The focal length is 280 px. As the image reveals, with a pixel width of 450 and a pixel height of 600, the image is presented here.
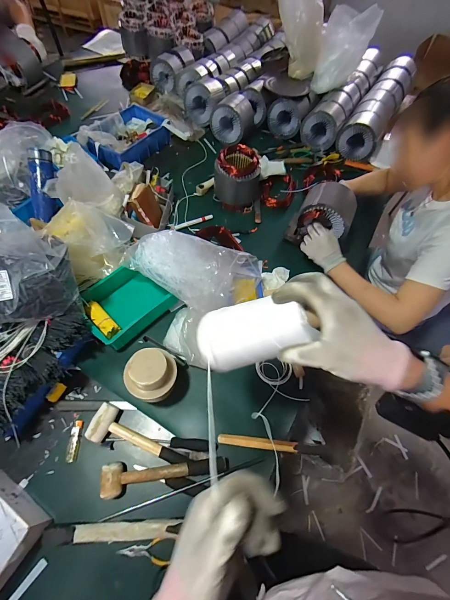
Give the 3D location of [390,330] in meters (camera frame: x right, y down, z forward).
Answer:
(0.442, 0.081, 0.742)

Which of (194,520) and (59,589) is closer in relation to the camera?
(194,520)

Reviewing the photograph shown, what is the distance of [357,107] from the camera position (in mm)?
1273

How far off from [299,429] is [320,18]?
5.932 ft

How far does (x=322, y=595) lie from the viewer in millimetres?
335

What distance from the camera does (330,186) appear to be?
817 mm

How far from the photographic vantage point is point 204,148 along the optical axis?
3.994ft

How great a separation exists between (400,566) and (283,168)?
1701 millimetres

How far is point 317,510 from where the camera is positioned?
1232 mm

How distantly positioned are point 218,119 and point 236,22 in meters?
0.981

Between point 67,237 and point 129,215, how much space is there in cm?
21.6

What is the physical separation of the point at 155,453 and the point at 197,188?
34.37 inches

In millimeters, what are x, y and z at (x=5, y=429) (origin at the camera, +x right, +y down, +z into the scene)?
(-450, 266, 570)

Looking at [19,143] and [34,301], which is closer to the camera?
[34,301]

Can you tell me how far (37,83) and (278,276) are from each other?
4.648 feet

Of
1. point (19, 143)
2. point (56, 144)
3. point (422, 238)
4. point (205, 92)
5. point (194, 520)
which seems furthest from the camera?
point (205, 92)

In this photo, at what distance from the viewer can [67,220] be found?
2.310 feet

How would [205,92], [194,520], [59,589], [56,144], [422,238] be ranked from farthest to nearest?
[205,92], [56,144], [422,238], [59,589], [194,520]

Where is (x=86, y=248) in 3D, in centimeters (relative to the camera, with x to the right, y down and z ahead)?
(-36.7, -13.7, 73.8)

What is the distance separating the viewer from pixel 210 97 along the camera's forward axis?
46.97 inches

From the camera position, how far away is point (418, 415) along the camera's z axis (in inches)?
12.71

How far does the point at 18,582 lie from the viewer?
20.54 inches
